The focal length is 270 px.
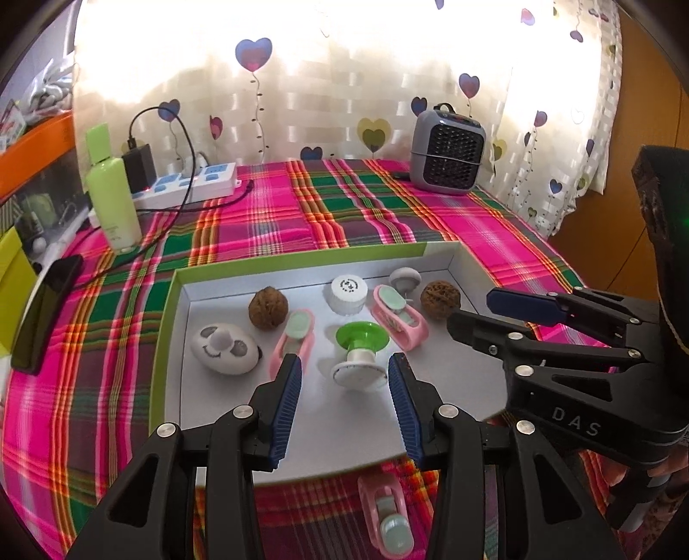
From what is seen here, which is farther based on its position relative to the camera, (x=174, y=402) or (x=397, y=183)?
(x=397, y=183)

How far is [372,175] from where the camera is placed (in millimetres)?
402

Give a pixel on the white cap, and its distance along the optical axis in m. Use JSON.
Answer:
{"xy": [349, 287], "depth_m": 0.191}

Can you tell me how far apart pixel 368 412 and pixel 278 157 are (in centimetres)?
45.0

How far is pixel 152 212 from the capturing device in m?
0.277

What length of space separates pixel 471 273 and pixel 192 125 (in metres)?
0.503

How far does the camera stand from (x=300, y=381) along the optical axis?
4.29 inches

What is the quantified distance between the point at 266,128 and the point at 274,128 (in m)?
0.014

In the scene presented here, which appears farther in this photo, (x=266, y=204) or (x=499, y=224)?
(x=499, y=224)

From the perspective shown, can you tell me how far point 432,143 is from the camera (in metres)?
0.319

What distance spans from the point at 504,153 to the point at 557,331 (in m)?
0.558

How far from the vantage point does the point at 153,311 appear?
0.586 feet

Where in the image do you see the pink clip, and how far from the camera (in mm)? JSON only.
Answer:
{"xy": [386, 515], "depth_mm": 92}

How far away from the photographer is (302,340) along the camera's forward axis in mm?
156

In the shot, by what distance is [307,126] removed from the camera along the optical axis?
1.353 feet

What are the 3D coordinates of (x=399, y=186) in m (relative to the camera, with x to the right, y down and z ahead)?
(0.086, -0.165, 0.383)

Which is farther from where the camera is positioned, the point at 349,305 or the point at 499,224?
the point at 499,224

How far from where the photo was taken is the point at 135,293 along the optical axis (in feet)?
0.623

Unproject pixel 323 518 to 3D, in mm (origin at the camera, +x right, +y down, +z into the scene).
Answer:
(-11, 119, 102)
